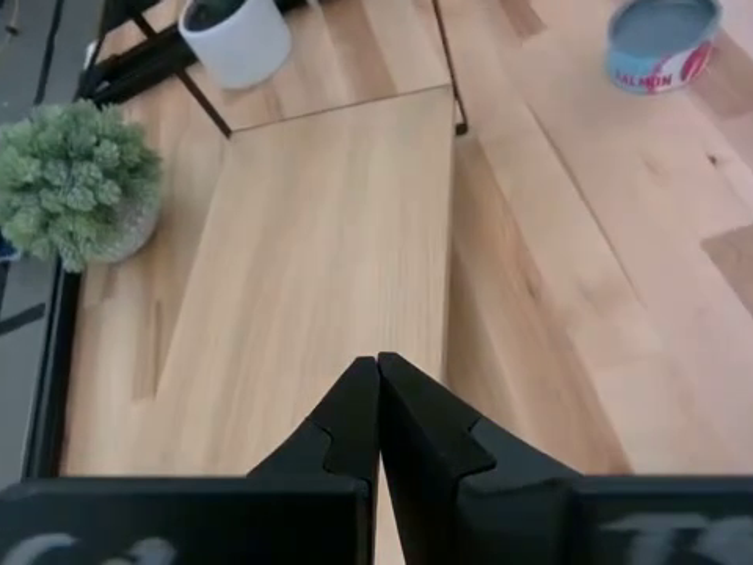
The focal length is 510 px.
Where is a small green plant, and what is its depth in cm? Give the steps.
Location: (68, 167)
Edges: (3, 231), (124, 124)
Span in pixels = sqrt((124 - 3)^2 + (231 - 124)^2) = 162 px
Real span ≈ 13.4 cm
Depth = focal length * real span / span in pixels = 510 * 13.4 / 162 = 42.2 cm
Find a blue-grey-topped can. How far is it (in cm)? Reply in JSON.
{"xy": [661, 30], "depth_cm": 33.5}
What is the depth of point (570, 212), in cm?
33.4
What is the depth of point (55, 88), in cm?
290.9
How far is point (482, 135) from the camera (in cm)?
39.1
